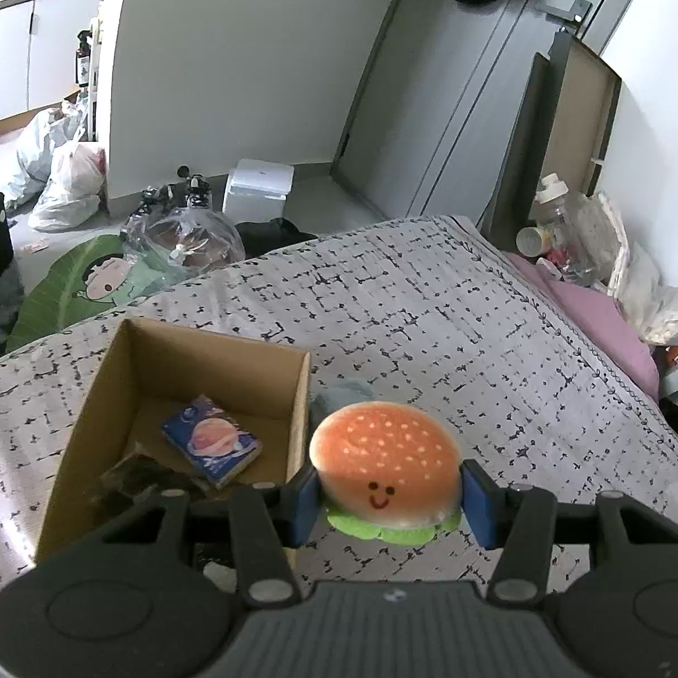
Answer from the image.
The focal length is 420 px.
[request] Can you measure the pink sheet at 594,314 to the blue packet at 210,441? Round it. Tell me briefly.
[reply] About 62 cm.
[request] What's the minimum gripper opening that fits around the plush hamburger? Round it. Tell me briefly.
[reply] 4 cm wide.
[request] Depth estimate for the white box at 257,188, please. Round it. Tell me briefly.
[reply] About 114 cm.
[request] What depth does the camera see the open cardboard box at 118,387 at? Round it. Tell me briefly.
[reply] Maybe 27 cm.
